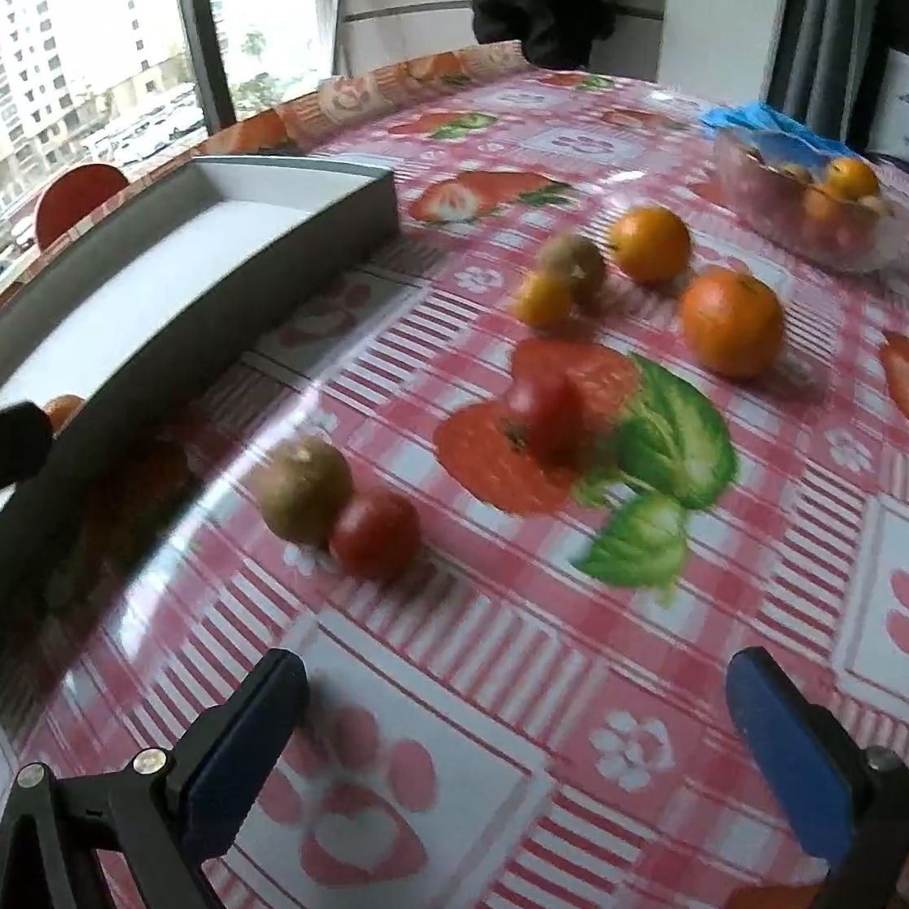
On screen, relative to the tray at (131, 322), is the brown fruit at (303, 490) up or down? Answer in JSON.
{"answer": "down"}
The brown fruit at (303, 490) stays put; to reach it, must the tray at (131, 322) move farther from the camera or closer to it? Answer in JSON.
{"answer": "closer"}
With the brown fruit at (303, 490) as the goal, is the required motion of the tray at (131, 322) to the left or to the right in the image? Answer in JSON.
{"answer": "right"}
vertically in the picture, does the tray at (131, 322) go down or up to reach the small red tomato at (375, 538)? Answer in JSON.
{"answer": "down"}
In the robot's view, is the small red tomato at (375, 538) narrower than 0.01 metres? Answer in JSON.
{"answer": false}
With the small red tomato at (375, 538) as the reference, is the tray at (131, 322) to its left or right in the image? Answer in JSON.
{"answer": "left"}
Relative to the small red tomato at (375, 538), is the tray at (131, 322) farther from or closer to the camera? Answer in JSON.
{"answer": "farther"}
